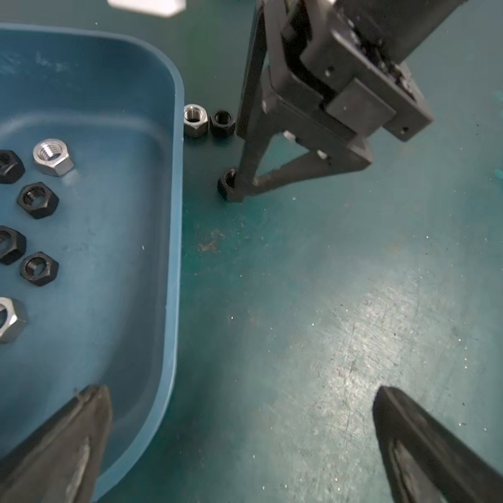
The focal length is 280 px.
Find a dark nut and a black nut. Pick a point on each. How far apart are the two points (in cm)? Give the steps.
Dark nut: pixel (38, 268), depth ≈ 18.4 cm
Black nut: pixel (38, 200), depth ≈ 20.1 cm
Gap in the image plane ≈ 4.6 cm
Depth gap = 20.1 - 18.4 = 1.7 cm
Total distance = √(gap in the image plane² + depth gap²) = √(4.6² + 1.7²) = 4.9 cm
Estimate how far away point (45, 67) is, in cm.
20.0
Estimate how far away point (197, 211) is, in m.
0.217
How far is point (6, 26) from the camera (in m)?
0.180
